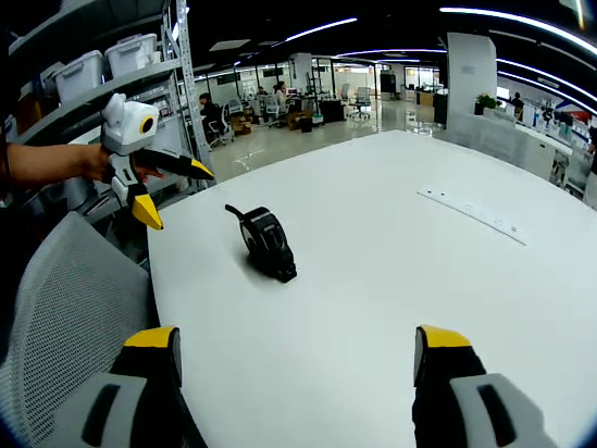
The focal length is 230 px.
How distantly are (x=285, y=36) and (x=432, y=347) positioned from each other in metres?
6.29

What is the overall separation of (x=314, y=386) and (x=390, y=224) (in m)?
0.31

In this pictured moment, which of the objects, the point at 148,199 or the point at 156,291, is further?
the point at 156,291

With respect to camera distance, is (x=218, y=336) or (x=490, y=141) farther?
(x=490, y=141)

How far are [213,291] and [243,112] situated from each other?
603.2 centimetres

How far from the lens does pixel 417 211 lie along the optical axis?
0.43m

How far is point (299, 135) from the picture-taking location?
419.8cm

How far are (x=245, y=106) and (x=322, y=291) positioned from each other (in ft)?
20.56

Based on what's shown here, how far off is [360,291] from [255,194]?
382 mm

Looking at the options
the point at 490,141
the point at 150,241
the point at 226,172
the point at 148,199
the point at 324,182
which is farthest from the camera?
the point at 226,172

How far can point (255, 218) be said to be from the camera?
0.32 meters

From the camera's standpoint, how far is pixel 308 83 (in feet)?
16.34

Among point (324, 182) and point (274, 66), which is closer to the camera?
point (324, 182)

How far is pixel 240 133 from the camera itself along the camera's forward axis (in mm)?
4882

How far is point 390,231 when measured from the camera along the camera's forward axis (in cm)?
38.8

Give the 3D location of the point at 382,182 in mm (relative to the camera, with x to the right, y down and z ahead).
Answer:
(214, -107, 555)

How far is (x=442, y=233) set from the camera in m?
0.36

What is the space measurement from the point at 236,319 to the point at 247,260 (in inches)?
4.55

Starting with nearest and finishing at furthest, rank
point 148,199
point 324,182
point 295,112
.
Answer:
point 148,199, point 324,182, point 295,112

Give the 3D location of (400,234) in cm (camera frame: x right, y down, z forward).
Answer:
(18.1, 1.9, 37.8)

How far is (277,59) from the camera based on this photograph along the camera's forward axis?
5.23 meters

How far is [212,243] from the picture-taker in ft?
1.39

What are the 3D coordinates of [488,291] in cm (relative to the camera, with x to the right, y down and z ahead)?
(27.7, 10.0, 23.9)
